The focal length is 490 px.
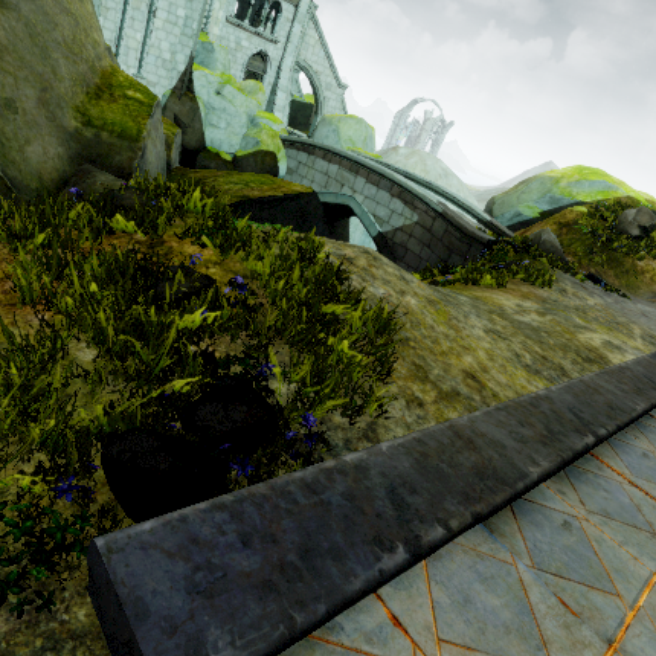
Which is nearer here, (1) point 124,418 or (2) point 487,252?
(1) point 124,418

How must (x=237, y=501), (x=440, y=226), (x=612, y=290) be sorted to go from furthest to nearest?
(x=440, y=226), (x=612, y=290), (x=237, y=501)

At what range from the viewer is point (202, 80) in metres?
20.6

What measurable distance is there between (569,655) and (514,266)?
11.2m

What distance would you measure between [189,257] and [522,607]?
4007 mm

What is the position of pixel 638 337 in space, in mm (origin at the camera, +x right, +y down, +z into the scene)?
(6646, 188, 11054)

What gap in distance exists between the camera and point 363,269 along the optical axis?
638 cm

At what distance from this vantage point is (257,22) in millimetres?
29127

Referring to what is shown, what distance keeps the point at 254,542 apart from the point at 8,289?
10.3ft

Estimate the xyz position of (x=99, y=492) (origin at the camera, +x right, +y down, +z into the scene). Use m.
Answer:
(-1.21, 0.86, 2.50)

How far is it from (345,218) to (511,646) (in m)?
24.4

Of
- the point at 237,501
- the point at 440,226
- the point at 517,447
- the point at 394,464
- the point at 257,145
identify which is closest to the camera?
the point at 237,501

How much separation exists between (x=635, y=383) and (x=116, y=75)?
9.45 meters

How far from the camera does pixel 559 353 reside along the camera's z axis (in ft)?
25.0

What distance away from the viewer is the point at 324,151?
20.1 meters

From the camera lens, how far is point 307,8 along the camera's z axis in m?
26.3

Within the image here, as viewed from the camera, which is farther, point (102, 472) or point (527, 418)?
point (527, 418)

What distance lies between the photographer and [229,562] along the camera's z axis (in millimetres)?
2121

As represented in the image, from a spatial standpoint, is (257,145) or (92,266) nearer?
(92,266)

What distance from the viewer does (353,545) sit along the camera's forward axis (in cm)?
248

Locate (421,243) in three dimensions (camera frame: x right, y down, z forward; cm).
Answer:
(321, -300, 1728)

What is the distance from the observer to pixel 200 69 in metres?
20.6

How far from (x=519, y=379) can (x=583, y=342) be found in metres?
3.65
